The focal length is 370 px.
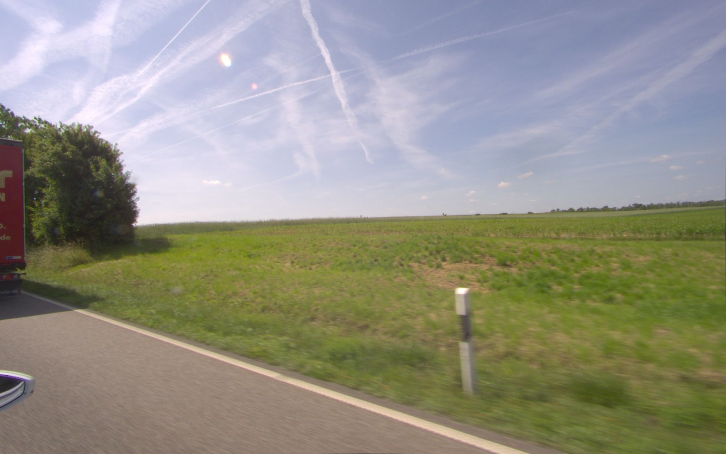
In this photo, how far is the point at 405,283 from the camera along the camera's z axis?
1054 cm

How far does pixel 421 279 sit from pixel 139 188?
54.1ft

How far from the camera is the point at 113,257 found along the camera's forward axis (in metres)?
17.5

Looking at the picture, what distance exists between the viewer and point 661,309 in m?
7.66

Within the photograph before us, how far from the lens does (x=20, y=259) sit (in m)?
9.24

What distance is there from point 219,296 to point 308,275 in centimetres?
330

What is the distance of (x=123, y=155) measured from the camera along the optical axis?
70.2 feet

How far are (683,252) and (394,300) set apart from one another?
42.4ft

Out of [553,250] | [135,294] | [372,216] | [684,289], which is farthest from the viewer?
[372,216]

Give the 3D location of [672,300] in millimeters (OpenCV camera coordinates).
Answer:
(7312, 1529, 8793)

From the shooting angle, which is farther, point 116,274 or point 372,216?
point 372,216

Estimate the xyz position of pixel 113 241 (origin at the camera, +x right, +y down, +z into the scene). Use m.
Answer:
(-14.30, 0.39, 21.26)

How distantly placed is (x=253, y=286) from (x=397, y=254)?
716 centimetres

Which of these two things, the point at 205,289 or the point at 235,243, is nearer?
the point at 205,289

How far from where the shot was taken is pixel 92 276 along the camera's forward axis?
547 inches

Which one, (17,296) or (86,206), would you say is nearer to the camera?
(17,296)

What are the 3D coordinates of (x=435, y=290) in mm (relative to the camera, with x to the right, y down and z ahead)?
(1950, 1470, 10041)

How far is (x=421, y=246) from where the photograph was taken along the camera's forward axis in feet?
53.8

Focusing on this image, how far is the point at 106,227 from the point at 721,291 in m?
24.2

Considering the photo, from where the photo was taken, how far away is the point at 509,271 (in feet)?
42.3

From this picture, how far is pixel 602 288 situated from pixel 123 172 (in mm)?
22339

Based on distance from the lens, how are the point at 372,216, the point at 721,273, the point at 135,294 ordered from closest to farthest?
the point at 135,294
the point at 721,273
the point at 372,216

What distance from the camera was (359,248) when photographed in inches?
671
